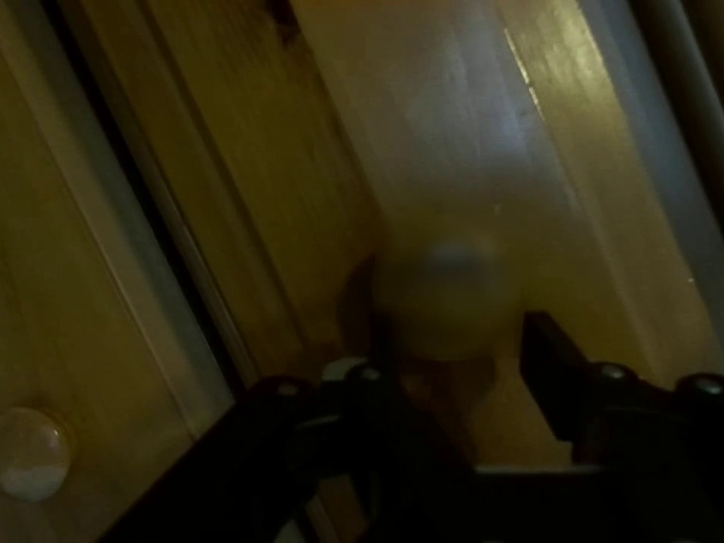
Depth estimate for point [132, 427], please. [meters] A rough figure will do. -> about 0.26 m
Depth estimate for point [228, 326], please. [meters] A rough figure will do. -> about 0.25 m
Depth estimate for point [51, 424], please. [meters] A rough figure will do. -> about 0.25 m
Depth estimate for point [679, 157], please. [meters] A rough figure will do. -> about 0.22 m
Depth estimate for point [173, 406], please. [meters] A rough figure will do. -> about 0.26 m
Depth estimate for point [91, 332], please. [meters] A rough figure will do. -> about 0.26 m
